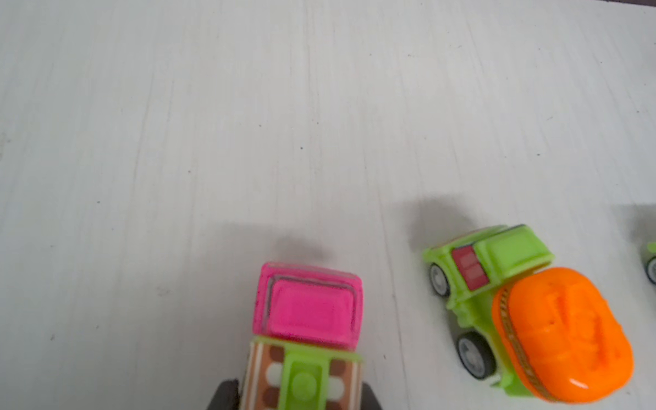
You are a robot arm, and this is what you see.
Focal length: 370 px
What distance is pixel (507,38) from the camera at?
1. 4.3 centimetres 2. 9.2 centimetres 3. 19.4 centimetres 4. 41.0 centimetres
3
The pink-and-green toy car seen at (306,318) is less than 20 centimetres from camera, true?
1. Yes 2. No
1
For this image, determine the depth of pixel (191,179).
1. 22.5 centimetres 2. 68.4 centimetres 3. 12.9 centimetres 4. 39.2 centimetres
3
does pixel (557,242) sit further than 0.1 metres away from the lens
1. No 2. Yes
2
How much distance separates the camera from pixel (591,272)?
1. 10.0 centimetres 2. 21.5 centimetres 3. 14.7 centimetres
3
